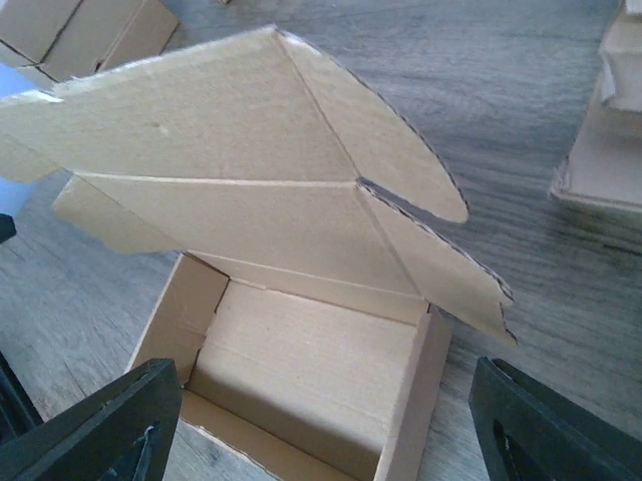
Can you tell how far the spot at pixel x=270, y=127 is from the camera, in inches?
4.0 inches.
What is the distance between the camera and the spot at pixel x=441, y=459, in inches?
7.7 inches.
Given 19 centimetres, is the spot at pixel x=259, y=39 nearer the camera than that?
Yes.
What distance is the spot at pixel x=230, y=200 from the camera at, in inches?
6.2 inches.
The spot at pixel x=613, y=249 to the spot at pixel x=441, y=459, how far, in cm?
13.8 centimetres.
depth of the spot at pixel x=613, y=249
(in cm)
19.7 centimetres.
